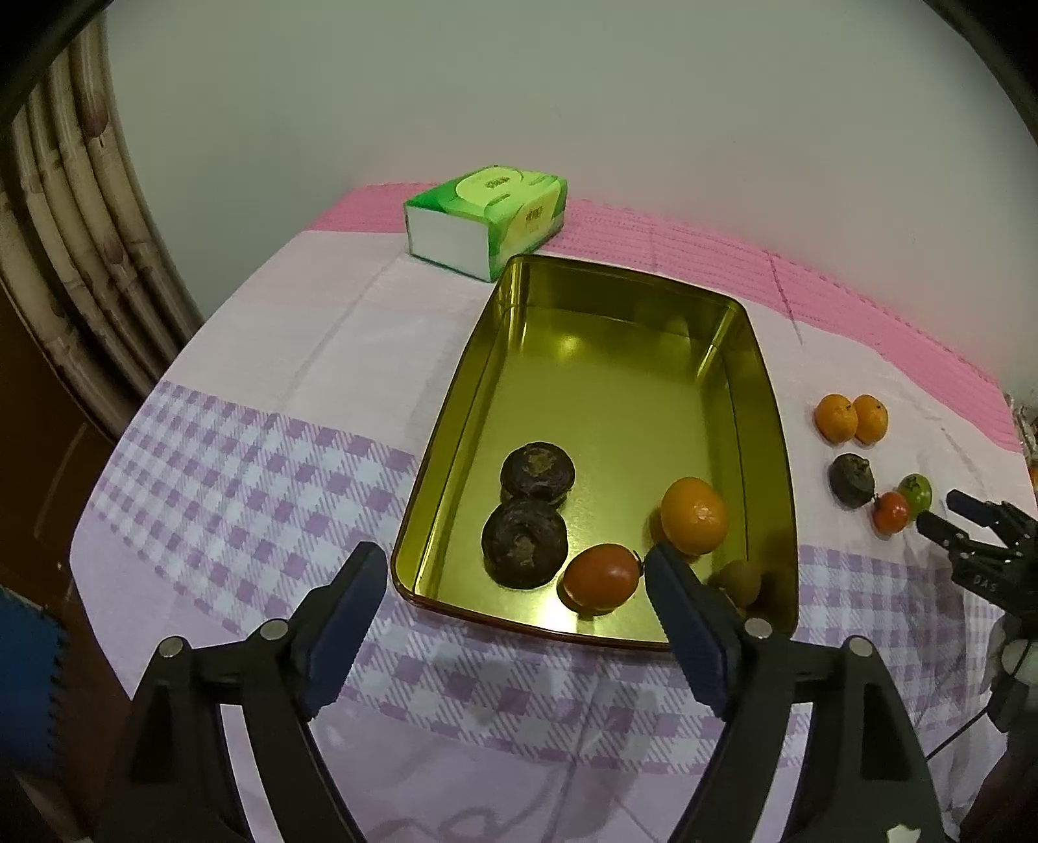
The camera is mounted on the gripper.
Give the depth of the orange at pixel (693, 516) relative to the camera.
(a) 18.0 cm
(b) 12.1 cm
(a) 18.0 cm
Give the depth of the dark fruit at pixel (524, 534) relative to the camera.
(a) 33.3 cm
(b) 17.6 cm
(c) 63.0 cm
(b) 17.6 cm
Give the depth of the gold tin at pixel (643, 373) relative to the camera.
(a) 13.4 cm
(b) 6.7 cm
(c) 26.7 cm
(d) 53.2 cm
(c) 26.7 cm
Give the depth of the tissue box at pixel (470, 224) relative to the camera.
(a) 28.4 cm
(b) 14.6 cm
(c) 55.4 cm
(a) 28.4 cm
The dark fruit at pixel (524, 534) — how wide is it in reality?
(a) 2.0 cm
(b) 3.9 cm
(b) 3.9 cm
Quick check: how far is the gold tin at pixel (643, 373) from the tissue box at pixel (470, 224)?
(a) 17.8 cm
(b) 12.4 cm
(a) 17.8 cm
